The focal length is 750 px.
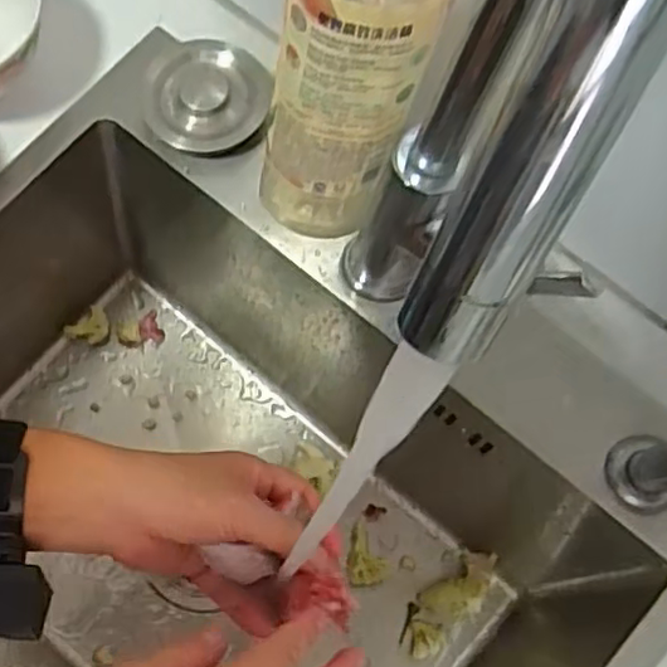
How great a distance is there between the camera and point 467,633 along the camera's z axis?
0.604m

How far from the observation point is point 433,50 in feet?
1.279

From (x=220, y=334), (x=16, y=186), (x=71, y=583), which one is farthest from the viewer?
(x=220, y=334)

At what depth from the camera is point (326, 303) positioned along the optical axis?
1.674 feet

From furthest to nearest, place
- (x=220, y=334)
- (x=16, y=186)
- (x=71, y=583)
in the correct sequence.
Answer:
(x=220, y=334), (x=71, y=583), (x=16, y=186)

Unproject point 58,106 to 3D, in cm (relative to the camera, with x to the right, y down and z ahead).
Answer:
(-18.7, -15.0, 51.3)

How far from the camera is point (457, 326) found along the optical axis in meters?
0.188

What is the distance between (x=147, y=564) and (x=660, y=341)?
345mm

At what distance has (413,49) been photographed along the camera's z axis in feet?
1.240

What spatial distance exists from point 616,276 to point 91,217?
41.9cm

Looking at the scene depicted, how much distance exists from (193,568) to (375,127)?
0.245 m

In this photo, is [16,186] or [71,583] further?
[71,583]

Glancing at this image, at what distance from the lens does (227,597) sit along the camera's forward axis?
38.8 centimetres

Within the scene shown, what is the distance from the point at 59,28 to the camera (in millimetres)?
526

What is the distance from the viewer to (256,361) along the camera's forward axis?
659 millimetres

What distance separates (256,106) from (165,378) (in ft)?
0.807

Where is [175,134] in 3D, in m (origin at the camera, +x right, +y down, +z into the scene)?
(-0.106, -0.125, 0.505)

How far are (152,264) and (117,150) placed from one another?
0.170 meters

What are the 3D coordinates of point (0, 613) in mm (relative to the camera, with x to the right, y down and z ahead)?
(-152, 127, 304)

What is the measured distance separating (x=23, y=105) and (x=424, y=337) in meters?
0.432

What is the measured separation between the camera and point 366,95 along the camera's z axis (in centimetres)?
39.4
